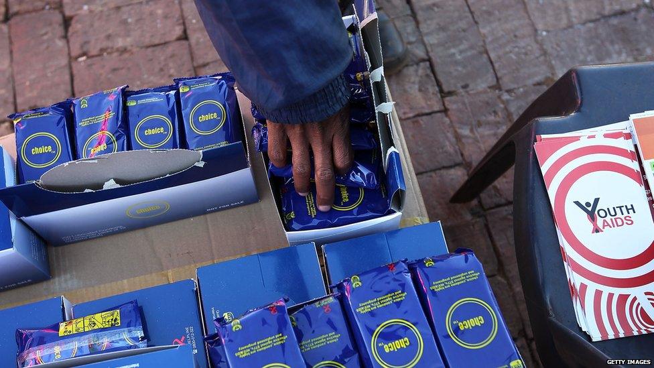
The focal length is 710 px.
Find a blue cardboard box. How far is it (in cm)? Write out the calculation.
Pixel: (162, 314)
Endpoints: (75, 305), (201, 325)
Apparent size = sqrt((201 - 75)**2 + (325 - 305)**2) = 128 px
Actual size ~ 13.1 cm
Depth = focal length * actual size / apparent size = 710 * 13.1 / 128 = 72.7 cm
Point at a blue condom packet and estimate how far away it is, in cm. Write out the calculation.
Pixel: (83, 336)
Endpoints: (19, 350), (142, 323)
Apparent size = sqrt((142 - 19)**2 + (350 - 323)**2) = 126 px
Actual size ~ 12.4 cm
Depth = focal length * actual size / apparent size = 710 * 12.4 / 126 = 69.9 cm
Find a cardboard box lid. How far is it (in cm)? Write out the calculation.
Pixel: (260, 282)
Endpoints: (201, 297), (319, 266)
Apparent size = sqrt((319 - 201)**2 + (297 - 266)**2) = 122 px
Actual size ~ 12.6 cm
Depth = focal length * actual size / apparent size = 710 * 12.6 / 122 = 73.3 cm
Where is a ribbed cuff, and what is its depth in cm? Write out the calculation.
Pixel: (313, 105)
Endpoints: (269, 120), (350, 91)
Apparent size = sqrt((350 - 269)**2 + (120 - 91)**2) = 86 px
Actual size ~ 8.1 cm
Depth = focal length * actual size / apparent size = 710 * 8.1 / 86 = 66.9 cm
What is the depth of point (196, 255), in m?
0.831
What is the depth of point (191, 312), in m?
0.730
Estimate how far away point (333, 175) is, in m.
0.743
